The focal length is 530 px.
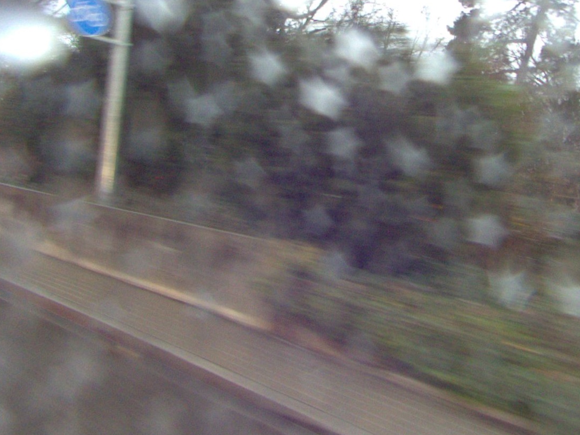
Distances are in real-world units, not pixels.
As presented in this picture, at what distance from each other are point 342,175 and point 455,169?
1.25 metres

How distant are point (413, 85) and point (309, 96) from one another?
46.1 inches

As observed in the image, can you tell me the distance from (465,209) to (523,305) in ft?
4.45

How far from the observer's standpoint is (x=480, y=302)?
5131 mm

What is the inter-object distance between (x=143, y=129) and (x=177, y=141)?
3.31 feet

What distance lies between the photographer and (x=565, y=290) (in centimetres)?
686

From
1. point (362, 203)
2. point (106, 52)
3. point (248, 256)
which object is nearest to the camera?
point (248, 256)

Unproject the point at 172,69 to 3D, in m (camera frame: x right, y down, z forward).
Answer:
(-2.13, -2.63, 9.77)

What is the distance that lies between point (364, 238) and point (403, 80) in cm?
174

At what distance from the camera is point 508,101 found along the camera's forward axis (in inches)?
240

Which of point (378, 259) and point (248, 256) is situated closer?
point (248, 256)

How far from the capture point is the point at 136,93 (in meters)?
9.83

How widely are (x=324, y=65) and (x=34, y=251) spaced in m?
4.80

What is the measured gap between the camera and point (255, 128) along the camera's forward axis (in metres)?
6.65

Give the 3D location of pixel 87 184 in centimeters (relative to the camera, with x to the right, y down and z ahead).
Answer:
(-375, -61, 1018)

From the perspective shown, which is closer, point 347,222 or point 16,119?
point 347,222

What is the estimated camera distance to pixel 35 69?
10.7 metres

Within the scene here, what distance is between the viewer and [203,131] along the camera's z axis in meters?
9.42

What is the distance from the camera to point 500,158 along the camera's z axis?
5.55 metres

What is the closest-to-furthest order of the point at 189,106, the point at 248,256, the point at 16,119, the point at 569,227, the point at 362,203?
the point at 248,256
the point at 362,203
the point at 569,227
the point at 189,106
the point at 16,119

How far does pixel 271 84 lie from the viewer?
22.3 ft

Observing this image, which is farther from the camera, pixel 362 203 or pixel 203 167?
pixel 203 167

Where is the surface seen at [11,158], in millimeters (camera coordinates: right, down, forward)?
(-5901, -1235, 11776)
